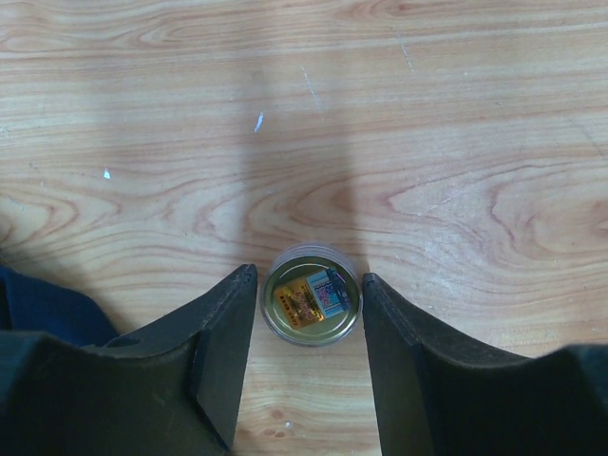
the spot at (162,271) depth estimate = 16 cm
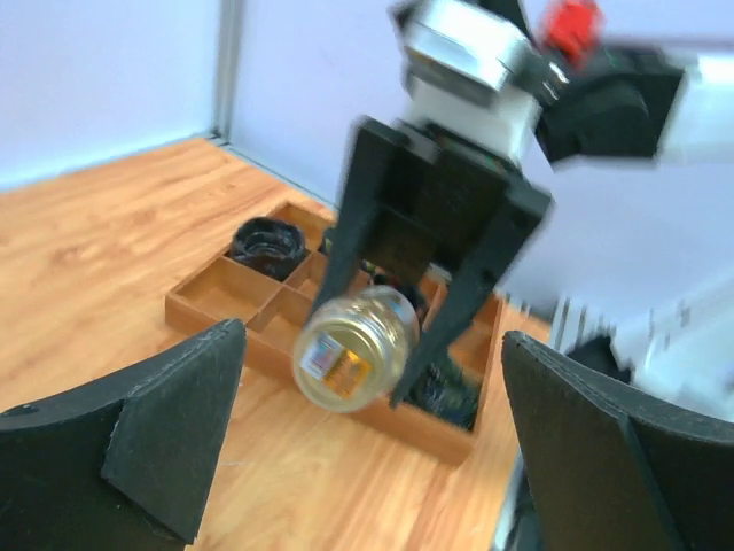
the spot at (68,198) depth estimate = 60 cm
